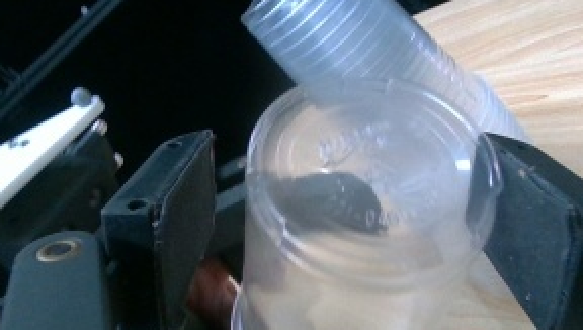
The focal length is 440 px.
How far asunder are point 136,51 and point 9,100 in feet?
1.01

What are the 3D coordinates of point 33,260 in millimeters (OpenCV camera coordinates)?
(-37, 14, 64)

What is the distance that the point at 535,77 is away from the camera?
0.31m

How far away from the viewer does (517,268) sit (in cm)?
8.8

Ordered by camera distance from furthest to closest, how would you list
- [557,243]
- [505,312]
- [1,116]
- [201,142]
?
1. [1,116]
2. [505,312]
3. [201,142]
4. [557,243]

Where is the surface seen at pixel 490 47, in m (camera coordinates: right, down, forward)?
(0.179, -0.105, 0.385)

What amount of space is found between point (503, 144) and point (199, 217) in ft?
0.23

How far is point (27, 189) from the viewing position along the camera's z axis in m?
0.17

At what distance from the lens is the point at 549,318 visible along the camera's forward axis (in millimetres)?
78

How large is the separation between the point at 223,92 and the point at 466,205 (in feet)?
3.70

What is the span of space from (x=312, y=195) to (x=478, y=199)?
45 millimetres

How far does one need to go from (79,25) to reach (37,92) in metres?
0.19

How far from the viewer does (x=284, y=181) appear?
0.421 feet

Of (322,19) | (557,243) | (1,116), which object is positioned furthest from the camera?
(1,116)

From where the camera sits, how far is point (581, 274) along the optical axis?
7.1cm

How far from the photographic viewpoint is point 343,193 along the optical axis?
12.5cm

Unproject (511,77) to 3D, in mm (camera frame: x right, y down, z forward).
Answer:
(171, -68, 335)

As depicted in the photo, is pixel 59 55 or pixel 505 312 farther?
pixel 59 55

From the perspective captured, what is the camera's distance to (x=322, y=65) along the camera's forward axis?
0.17 metres

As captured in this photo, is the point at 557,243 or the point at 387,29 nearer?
the point at 557,243

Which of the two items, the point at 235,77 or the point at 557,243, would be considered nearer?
the point at 557,243

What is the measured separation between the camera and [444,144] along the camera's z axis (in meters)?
0.11

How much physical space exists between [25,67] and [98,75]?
6.69 inches
